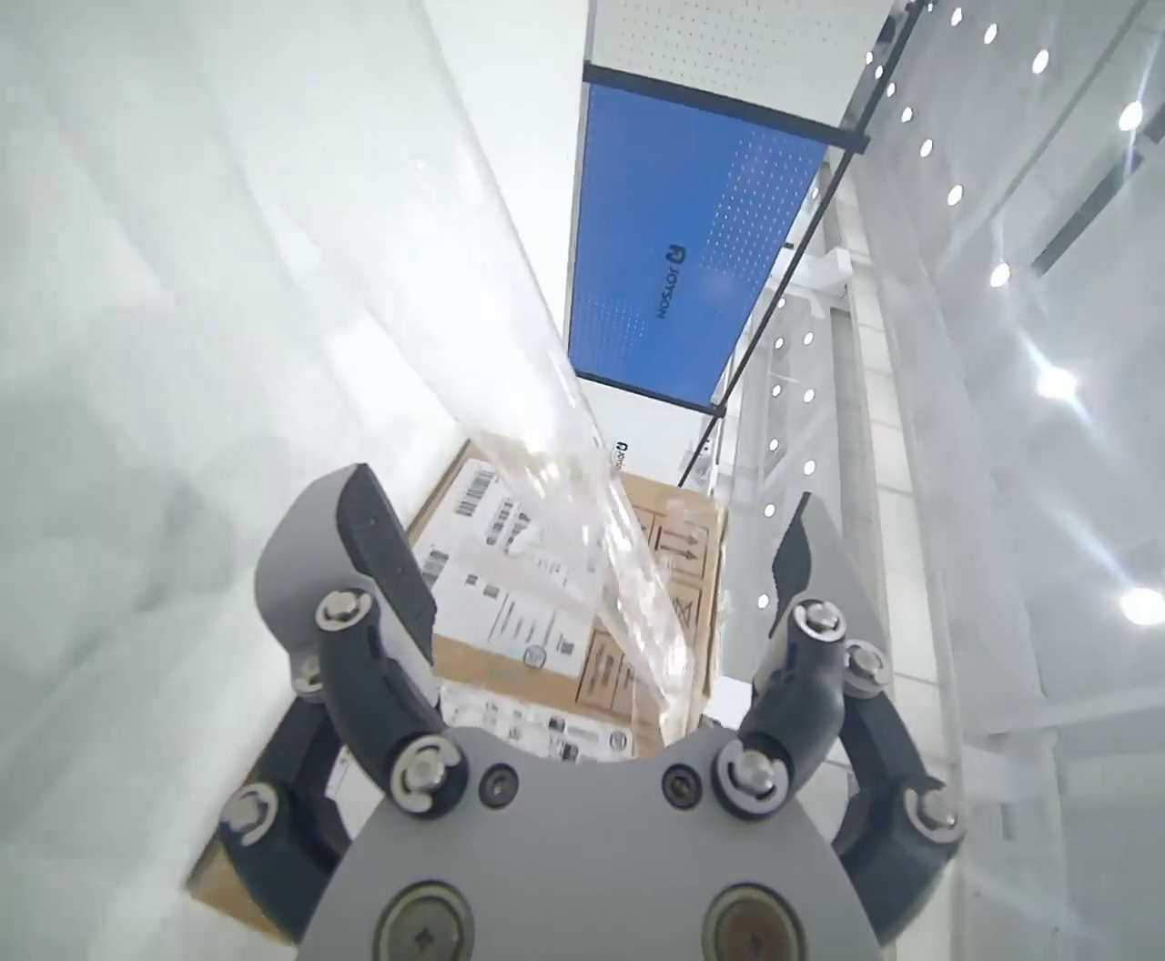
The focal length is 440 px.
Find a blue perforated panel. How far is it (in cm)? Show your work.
Location: (684, 273)
Edges: (630, 390), (709, 112)
Span in pixels = sqrt((709 - 630)^2 + (390 - 112)^2) = 289 px
Real span ≈ 140.3 cm
Distance from the camera = focal length * real span / span in pixels = 440 * 140.3 / 289 = 213.6 cm
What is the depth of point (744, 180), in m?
1.680
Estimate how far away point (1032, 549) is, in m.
4.034
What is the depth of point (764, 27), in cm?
128.6
